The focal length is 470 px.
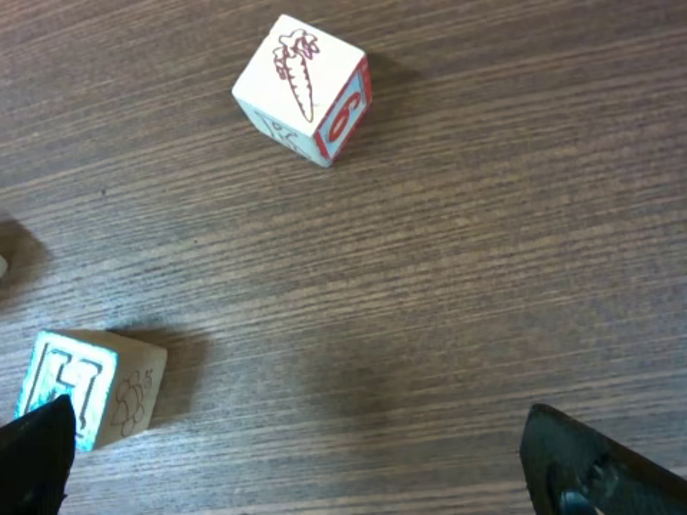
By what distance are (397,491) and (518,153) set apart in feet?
0.375

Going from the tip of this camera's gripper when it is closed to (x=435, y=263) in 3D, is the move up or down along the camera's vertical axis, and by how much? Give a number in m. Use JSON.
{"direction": "up", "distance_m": 0.032}

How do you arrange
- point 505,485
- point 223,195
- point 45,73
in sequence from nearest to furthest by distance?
point 505,485 → point 223,195 → point 45,73

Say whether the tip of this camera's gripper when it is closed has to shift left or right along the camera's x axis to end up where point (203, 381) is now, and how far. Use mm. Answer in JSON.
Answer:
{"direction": "left", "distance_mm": 39}

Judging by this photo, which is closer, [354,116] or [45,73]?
[354,116]

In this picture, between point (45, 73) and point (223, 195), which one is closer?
point (223, 195)

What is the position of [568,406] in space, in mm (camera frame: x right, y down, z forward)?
(66, 44, 143)

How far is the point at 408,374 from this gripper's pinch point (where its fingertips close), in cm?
6.3

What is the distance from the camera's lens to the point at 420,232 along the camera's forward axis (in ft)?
0.516

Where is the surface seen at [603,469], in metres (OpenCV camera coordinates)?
(0.040, 0.033, 0.075)

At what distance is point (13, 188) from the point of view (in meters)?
0.181

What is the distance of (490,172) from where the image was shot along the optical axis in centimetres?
15.7

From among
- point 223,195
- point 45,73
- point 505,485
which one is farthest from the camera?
point 45,73

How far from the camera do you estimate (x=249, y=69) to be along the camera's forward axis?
14.3 cm

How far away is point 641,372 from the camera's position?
0.142m

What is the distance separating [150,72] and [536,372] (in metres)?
0.178

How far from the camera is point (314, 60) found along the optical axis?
139mm

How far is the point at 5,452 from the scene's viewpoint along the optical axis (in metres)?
0.068

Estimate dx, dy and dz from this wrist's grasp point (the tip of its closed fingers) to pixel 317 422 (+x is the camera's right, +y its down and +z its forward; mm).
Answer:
(1, 19, 57)

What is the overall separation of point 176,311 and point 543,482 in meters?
0.124

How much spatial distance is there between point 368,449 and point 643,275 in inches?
3.87

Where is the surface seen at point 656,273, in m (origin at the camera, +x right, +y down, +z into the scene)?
(0.092, 0.005, 0.146)

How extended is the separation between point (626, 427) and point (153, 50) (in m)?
0.211

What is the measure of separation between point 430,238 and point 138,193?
111 mm

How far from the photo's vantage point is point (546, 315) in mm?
148

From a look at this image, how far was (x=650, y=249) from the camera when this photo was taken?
14.8 centimetres

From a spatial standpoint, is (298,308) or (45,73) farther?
(45,73)
